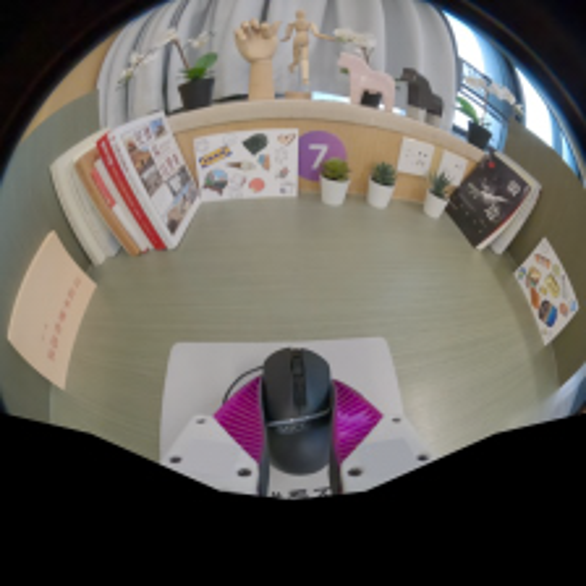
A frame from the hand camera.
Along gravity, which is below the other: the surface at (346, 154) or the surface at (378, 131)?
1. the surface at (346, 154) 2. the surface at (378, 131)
1. the surface at (346, 154)
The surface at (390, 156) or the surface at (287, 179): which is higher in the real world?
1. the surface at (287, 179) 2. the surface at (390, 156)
2. the surface at (390, 156)
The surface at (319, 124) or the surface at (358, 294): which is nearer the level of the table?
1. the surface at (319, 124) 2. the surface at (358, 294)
2. the surface at (358, 294)
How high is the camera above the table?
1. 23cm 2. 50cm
1. 23cm
